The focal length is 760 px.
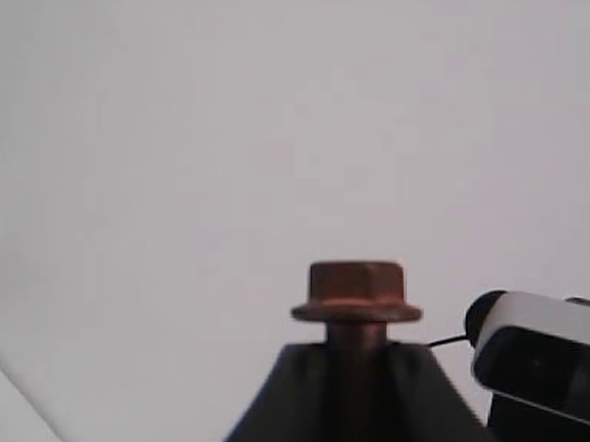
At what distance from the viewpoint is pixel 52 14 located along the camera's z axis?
923mm

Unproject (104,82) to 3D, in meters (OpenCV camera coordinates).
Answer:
(-0.217, -0.159, 0.894)

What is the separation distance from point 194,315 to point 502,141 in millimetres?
370

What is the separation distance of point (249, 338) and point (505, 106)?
357mm

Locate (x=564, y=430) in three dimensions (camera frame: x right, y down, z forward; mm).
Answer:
(68, 53, 193)

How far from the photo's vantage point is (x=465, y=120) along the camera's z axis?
0.769m

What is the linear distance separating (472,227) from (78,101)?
47.2cm

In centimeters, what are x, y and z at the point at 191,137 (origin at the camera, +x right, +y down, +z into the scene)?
(-11.4, -9.3, 85.6)

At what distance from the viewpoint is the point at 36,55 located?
3.029 ft

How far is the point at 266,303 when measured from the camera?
0.812m

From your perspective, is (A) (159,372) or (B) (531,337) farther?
(A) (159,372)

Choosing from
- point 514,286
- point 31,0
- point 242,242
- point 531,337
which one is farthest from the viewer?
point 31,0

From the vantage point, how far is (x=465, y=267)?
2.483ft

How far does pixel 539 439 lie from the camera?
0.199 meters

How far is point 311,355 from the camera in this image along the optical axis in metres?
0.110

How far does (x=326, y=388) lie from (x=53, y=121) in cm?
85.9

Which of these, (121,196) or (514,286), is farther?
(121,196)

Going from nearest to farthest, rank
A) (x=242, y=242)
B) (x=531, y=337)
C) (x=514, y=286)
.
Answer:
(x=531, y=337) → (x=514, y=286) → (x=242, y=242)

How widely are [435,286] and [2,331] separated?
488mm

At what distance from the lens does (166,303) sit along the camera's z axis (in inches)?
33.17

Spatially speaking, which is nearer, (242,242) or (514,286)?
(514,286)

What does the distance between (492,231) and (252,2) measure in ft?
1.203

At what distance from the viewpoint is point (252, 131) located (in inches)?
32.93
